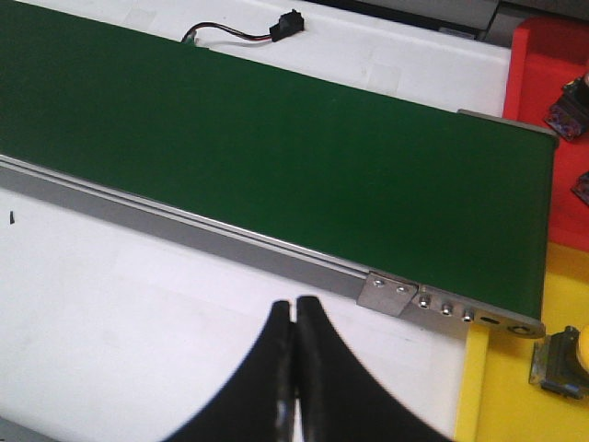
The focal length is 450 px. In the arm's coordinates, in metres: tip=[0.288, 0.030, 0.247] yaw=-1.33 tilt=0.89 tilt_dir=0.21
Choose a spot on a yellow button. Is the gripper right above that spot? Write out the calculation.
Yellow button: pixel (583, 338)
Where the gripper would land: (296, 415)
Offset right in the image ≈ 0.172 m
Offset up in the image ≈ 0.039 m
Image right, in the arm's axes = (cos(yaw), sin(yaw)) = (cos(-1.33), sin(-1.33)) = (0.238, -0.971)
Image up, in the arm's axes = (-sin(yaw), cos(yaw)) = (0.971, 0.238)
Move = offset right × image right + offset up × image up = 0.172 × (0.238, -0.971) + 0.039 × (0.971, 0.238) = (0.079, -0.158) m
Goal = tip + move = (0.288, 0.030) + (0.079, -0.158) = (0.367, -0.128) m
Length of the move = √(0.079² + (-0.158)²) = 0.177 m
Lined up (within 0.02 m)? 0.177 ≥ 0.02, so no
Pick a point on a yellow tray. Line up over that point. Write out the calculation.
Yellow tray: pixel (502, 409)
Where the gripper would land: (296, 415)
Offset right in the image ≈ 0.145 m
Offset up in the image ≈ 0.010 m
Image right, in the arm's axes = (cos(yaw), sin(yaw)) = (cos(-1.33), sin(-1.33)) = (0.238, -0.971)
Image up, in the arm's axes = (-sin(yaw), cos(yaw)) = (0.971, 0.238)
Move = offset right × image right + offset up × image up = 0.145 × (0.238, -0.971) + 0.010 × (0.971, 0.238) = (0.044, -0.138) m
Goal = tip + move = (0.288, 0.030) + (0.044, -0.138) = (0.332, -0.108) m
Length of the move = √(0.044² + (-0.138)²) = 0.145 m
Lined up before the move (within 0.02 m)? 0.145 ≥ 0.02, so no
